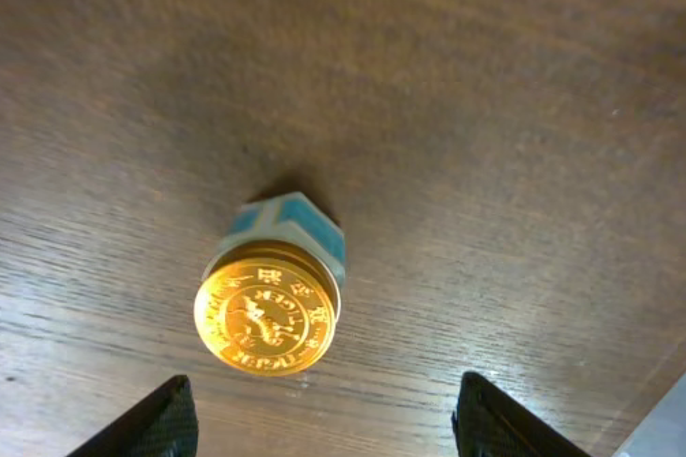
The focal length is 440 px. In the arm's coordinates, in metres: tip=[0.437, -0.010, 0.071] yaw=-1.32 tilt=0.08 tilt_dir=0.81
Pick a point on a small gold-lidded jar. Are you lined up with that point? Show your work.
Small gold-lidded jar: at (269, 292)
Going straight down, the gripper lands at: (330, 329)
Offset right in the picture ≈ -0.016 m
Offset up in the picture ≈ 0.011 m
Picture right, in the arm's axes = (cos(yaw), sin(yaw)) = (cos(-1.32), sin(-1.32)) = (0.248, -0.969)
Picture up, in the arm's axes = (-sin(yaw), cos(yaw)) = (0.969, 0.248)
Move = offset right * picture right + offset up * picture up = -0.016 * (0.248, -0.969) + 0.011 * (0.969, 0.248) = (0.007, 0.018) m
Goal = tip + move = (0.437, -0.010) + (0.007, 0.018) = (0.444, 0.008) m
Length of the move = sqrt(0.007^2 + 0.018^2) = 0.019 m
Lined up (within 0.02 m)? 0.019 < 0.02, so yes
